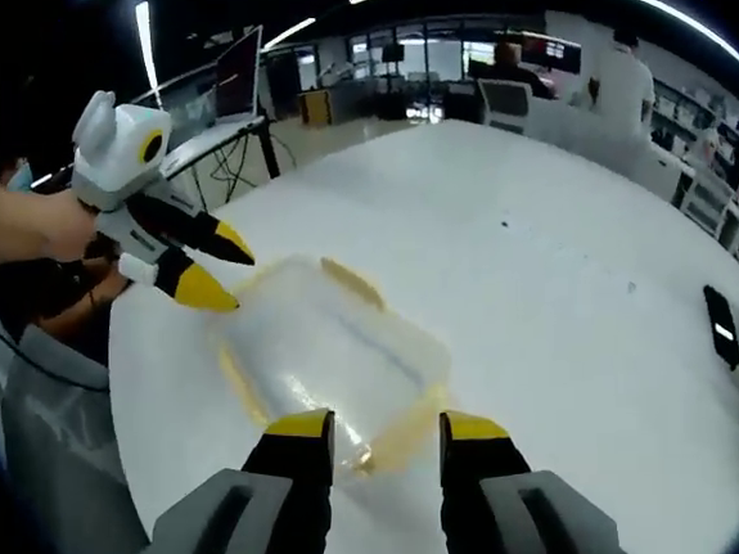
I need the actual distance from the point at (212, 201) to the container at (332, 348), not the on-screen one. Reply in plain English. My estimate is 901 millimetres.
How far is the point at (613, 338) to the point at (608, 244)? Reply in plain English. Best guess: 192 millimetres.
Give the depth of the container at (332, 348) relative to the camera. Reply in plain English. The depth is 244 millimetres.
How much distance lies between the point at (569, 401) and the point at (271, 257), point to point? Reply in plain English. ~384 millimetres
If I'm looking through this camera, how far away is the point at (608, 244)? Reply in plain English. Around 300 millimetres.
